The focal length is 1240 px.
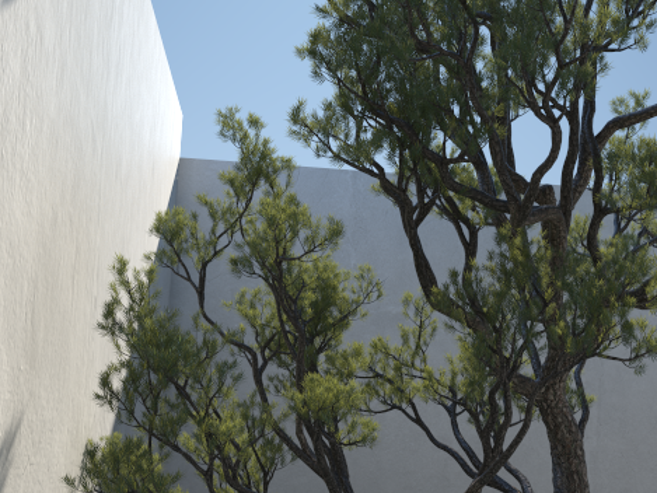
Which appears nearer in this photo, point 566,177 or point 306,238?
point 306,238

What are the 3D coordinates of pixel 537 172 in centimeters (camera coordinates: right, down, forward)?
(56, -19, 342)

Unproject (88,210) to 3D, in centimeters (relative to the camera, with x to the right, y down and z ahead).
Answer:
(-81, -12, 427)

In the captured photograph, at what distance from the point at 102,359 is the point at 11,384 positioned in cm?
155

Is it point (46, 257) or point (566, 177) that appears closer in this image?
point (46, 257)

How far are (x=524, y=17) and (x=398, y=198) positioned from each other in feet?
3.31

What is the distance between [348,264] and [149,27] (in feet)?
7.01

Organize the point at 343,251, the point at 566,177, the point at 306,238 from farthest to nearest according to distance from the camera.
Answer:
the point at 343,251 → the point at 566,177 → the point at 306,238

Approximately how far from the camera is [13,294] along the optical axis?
3.16 meters

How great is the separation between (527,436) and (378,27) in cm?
415

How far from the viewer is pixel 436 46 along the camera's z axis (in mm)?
3302

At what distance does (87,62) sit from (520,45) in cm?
152

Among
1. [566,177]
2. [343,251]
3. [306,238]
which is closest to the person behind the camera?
[306,238]

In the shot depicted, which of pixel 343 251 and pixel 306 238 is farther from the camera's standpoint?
pixel 343 251

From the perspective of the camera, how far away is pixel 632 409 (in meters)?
7.20

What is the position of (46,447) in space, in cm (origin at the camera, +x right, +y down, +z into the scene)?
(-85, 60, 368)

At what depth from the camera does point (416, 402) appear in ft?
23.5

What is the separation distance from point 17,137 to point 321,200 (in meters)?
4.26

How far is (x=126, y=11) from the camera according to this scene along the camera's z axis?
4951 mm

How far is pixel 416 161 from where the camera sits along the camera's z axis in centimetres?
373

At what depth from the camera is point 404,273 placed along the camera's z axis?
7.29 meters

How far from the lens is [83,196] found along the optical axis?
415 cm

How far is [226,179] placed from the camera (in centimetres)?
447
